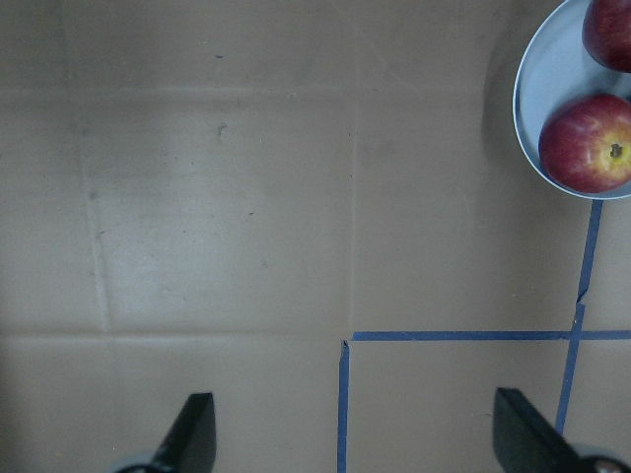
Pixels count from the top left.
**which of the surface at (6, 63) and the surface at (6, 410) does the camera see from farther away**
surface at (6, 410)

